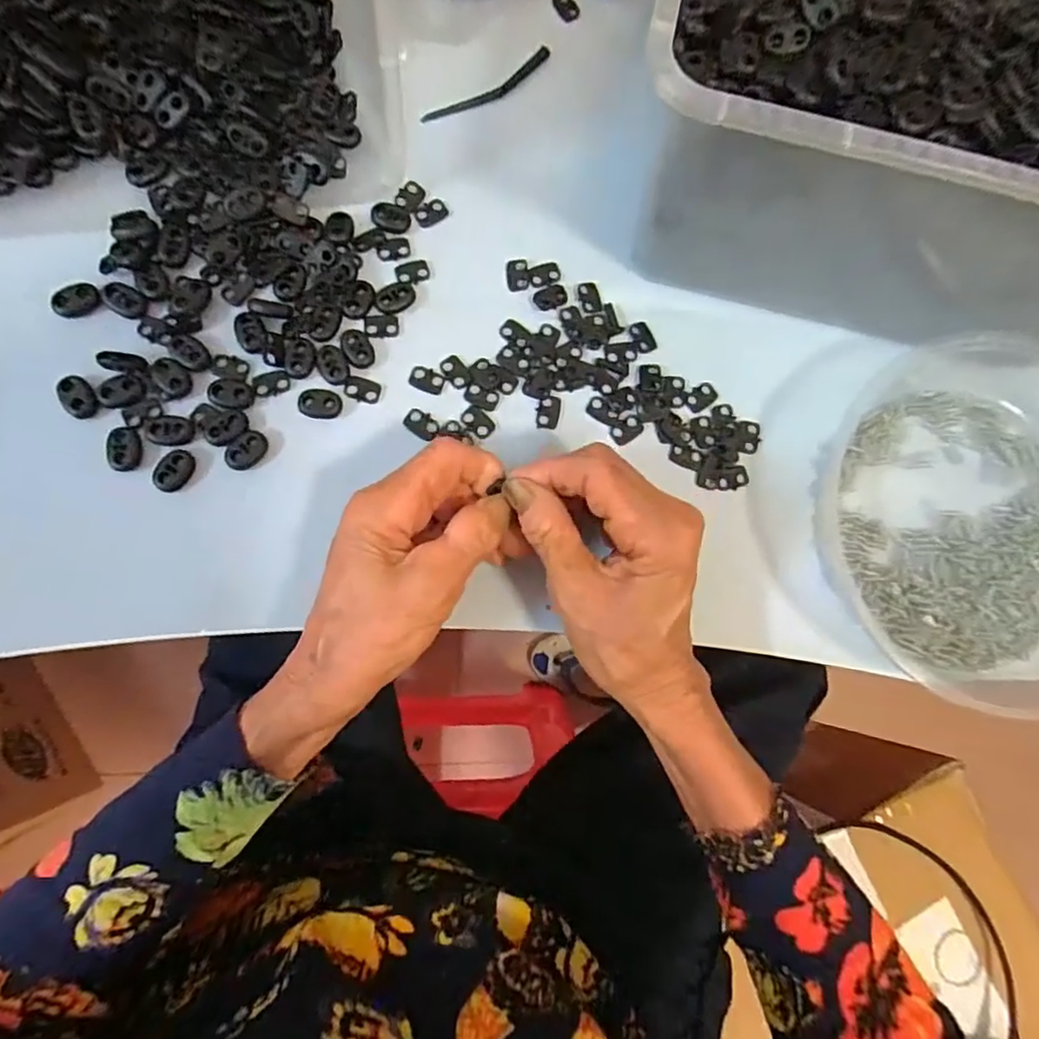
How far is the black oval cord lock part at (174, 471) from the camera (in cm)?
30.1
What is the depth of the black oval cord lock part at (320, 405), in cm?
31.5
